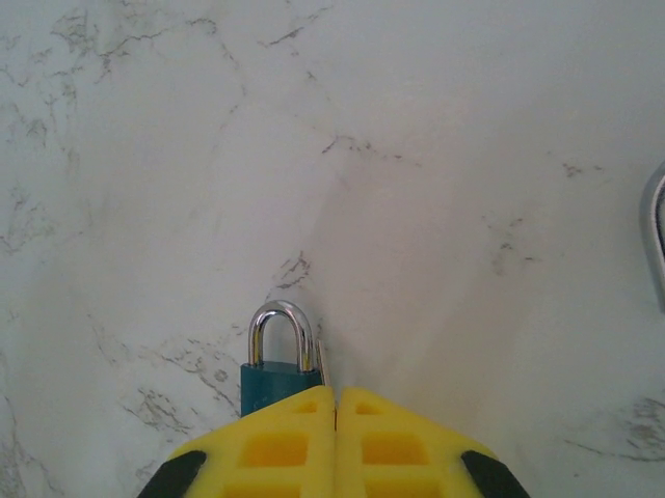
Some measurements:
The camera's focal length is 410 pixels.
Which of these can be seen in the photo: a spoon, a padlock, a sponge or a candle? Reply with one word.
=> Padlock
Order point x=209, y=413 and point x=89, y=295 by distance to the camera: which is closest? Return JSON.
=> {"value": "point x=209, y=413"}
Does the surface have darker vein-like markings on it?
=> Yes, it has dark veins.
Please estimate how far the teal padlock at x=271, y=382 lies from point x=311, y=113. (Unit: millimetres) Return JSON.
=> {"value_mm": 74}
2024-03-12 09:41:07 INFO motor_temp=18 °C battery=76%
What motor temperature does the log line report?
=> The log line reports a motor temperature of 18 °C.
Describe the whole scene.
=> A small teal padlock with a shiny metal shackle lies on a pale, marble-patterned surface, partly hidden by the yellow gripper fingers at the bottom of the view. Part of a curved metal object shows at the right edge.
Is the distance from the camera to the teal padlock at x=271, y=382 smaller than the distance from the camera to point x=227, y=363? Return JSON.
=> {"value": true}
